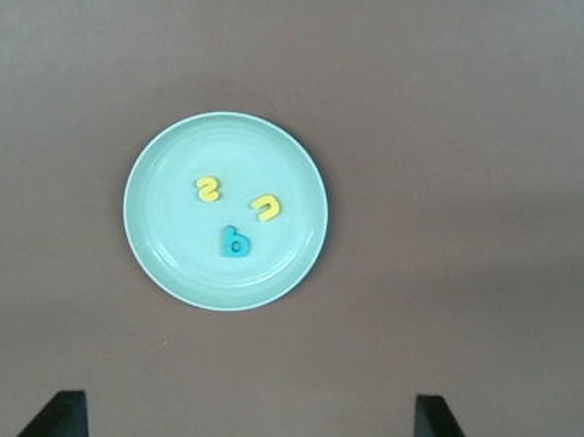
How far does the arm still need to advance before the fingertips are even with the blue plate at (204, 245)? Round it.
I'd say 40 cm.
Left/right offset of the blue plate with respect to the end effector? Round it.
Looks like 7 cm left.
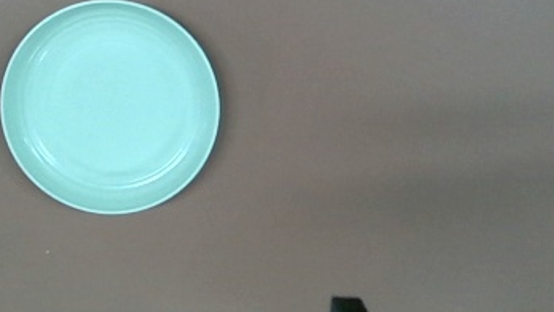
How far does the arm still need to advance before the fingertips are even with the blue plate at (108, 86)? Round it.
I'd say 41 cm.
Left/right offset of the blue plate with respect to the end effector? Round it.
Looks like 7 cm left.
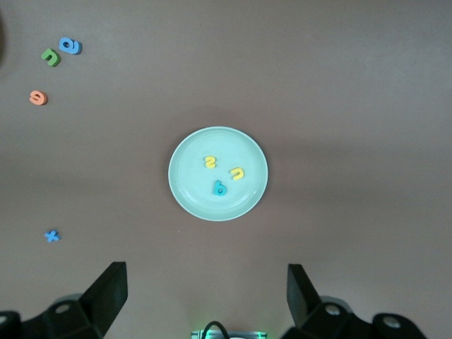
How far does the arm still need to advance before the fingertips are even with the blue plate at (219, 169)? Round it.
I'd say 40 cm.
